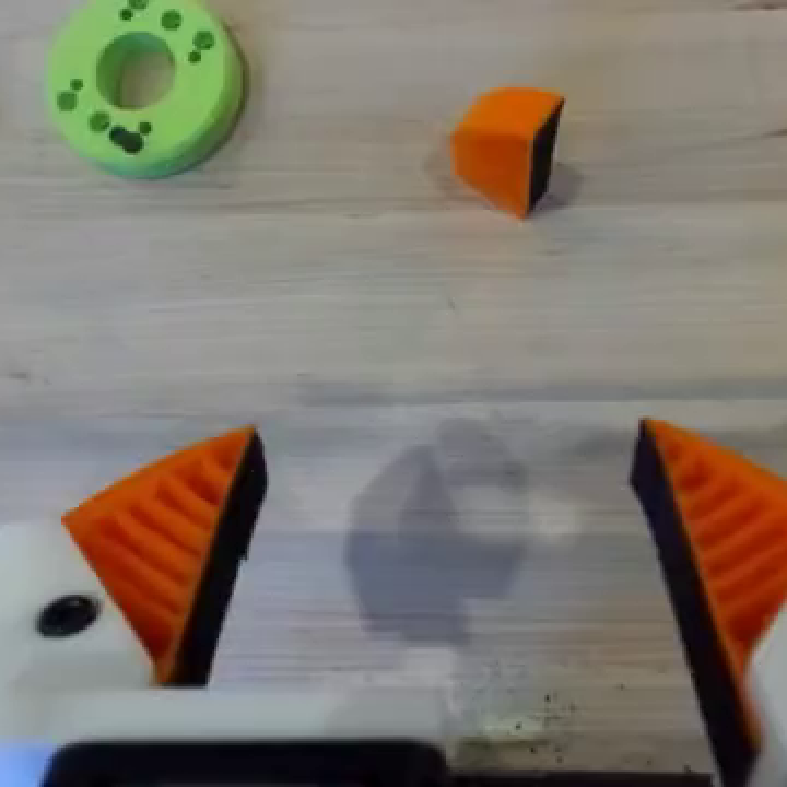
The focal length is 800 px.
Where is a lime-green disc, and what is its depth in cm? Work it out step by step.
Location: (149, 141)
Opposite edges: (47, 89), (243, 89)
Apparent size = 243 - 47 = 196 px
Actual size: about 9.0 cm
Depth = focal length * actual size / apparent size = 800 * 9.0 / 196 = 36.7 cm
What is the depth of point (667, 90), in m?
0.370
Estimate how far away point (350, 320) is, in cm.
36.8
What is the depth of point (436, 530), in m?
0.356
